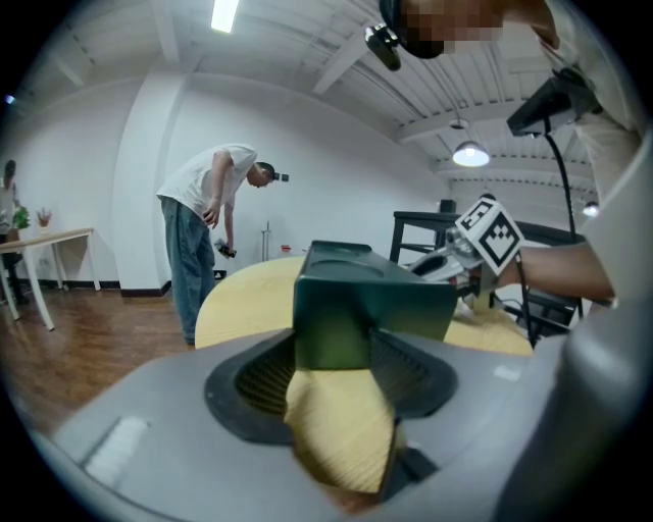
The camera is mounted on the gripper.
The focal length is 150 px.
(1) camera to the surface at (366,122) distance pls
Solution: 1.86 meters
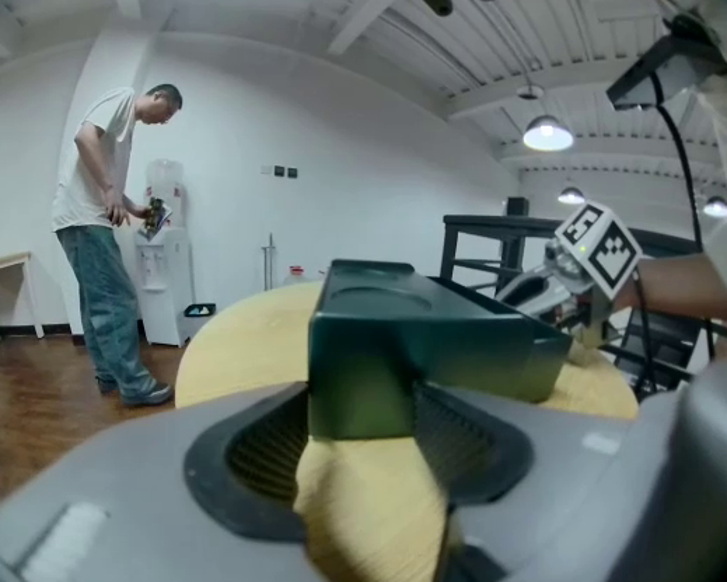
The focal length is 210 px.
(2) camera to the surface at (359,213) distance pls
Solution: 2.02 meters
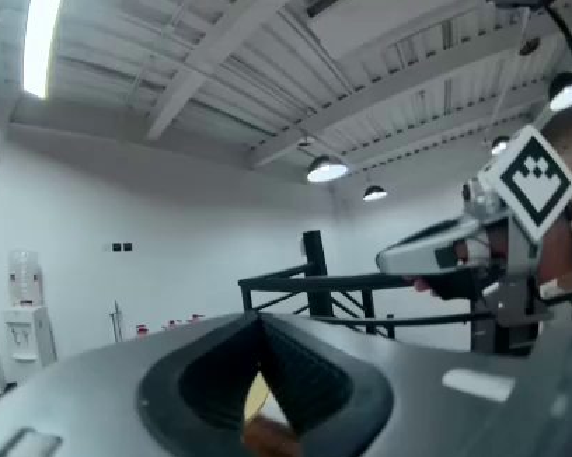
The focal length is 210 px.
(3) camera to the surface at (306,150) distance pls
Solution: 3.85 meters
